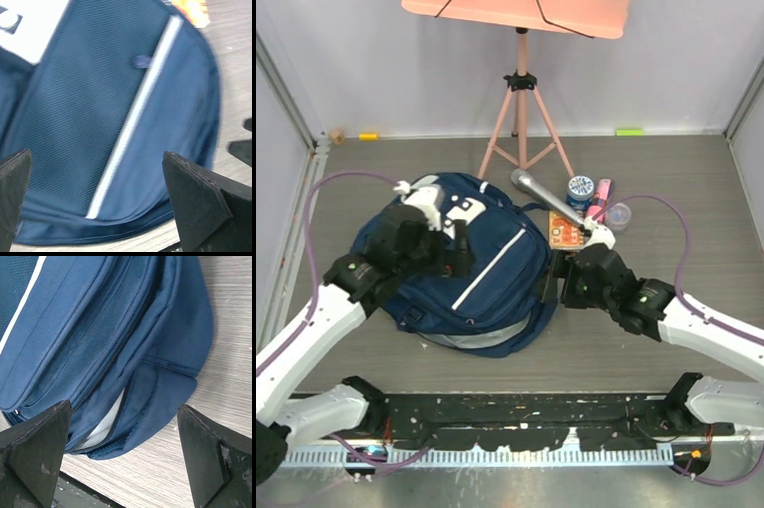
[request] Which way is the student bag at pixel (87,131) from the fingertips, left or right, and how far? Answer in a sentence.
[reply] It comes to 0.9 cm to the left.
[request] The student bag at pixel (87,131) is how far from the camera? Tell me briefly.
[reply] Around 22.7 cm.
